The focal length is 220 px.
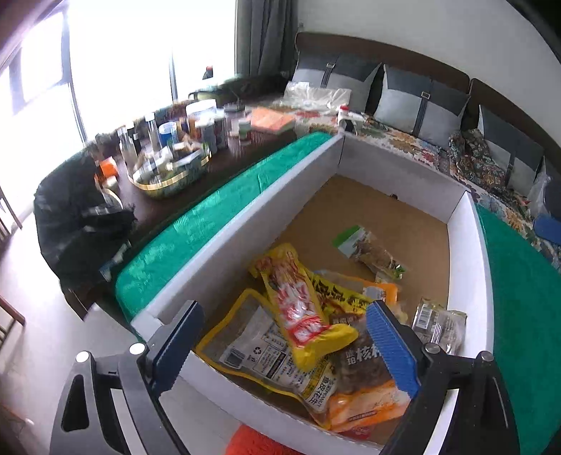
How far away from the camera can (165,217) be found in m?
0.46

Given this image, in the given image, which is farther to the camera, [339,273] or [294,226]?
[294,226]

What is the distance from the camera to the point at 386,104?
1.05 meters

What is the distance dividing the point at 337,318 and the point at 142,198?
0.55 metres

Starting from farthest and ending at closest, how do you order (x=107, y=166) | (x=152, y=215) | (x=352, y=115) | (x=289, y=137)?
(x=352, y=115) > (x=289, y=137) > (x=107, y=166) > (x=152, y=215)

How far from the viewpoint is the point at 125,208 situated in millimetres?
337

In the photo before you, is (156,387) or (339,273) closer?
(156,387)

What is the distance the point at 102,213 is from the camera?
31.0 centimetres

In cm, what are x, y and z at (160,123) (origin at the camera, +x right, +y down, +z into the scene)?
(-61.7, -54.8, 92.2)

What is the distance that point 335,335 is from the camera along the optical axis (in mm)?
173

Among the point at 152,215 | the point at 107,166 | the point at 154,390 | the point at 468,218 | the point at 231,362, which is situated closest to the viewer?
the point at 154,390

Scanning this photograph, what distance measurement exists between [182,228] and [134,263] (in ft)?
0.33

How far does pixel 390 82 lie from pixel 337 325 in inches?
55.43

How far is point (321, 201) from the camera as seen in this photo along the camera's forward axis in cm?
40.5

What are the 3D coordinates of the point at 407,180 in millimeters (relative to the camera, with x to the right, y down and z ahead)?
(261, -101, 393)

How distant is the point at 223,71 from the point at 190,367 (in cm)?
185.1

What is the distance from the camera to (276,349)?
18.2 centimetres

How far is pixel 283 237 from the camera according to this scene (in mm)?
336

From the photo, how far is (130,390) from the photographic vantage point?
0.04m

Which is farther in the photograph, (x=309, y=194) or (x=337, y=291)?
(x=309, y=194)

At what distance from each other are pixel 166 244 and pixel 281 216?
189 millimetres

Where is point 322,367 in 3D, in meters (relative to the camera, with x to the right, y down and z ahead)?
(0.040, 0.132, 0.173)

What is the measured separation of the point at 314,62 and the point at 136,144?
48.17 inches
